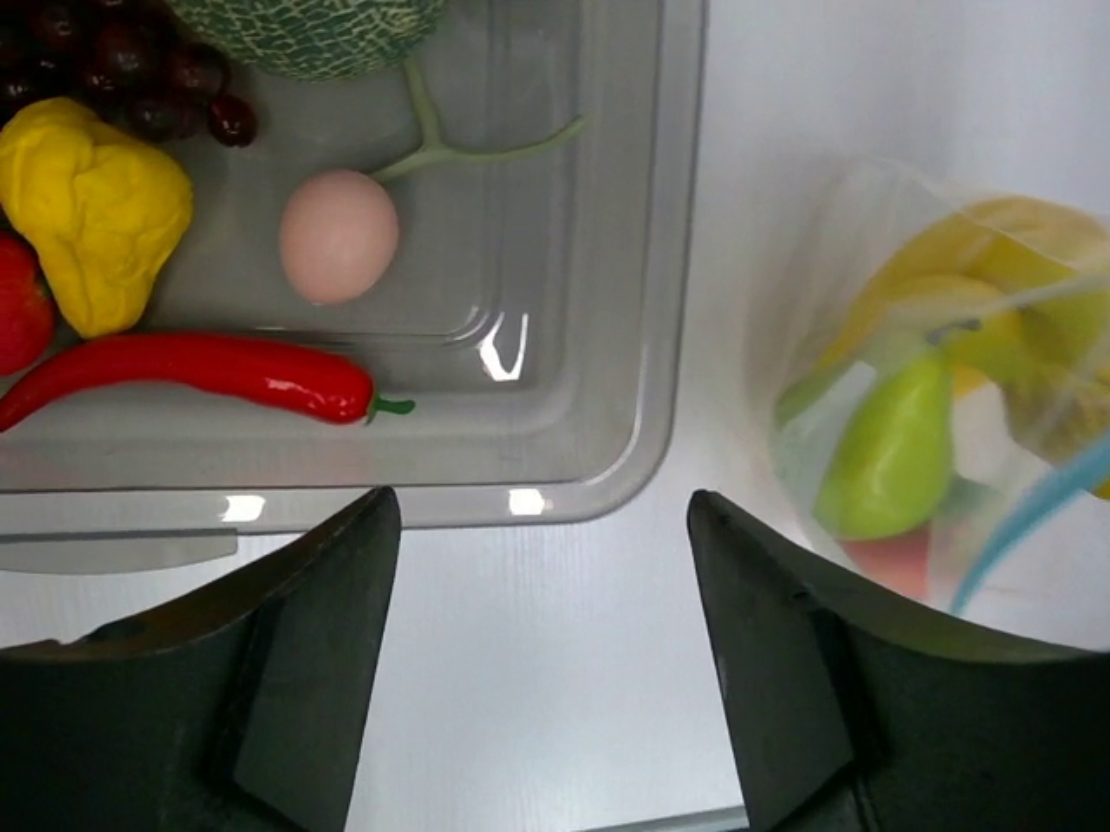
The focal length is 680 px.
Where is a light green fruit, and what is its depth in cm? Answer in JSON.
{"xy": [888, 477], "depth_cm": 25.8}
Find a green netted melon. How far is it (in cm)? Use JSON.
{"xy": [295, 39], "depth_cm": 22.0}
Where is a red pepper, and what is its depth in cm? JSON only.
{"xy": [271, 373], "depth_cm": 29.0}
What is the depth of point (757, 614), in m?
0.105
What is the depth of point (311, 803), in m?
0.096
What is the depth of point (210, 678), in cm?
6.7
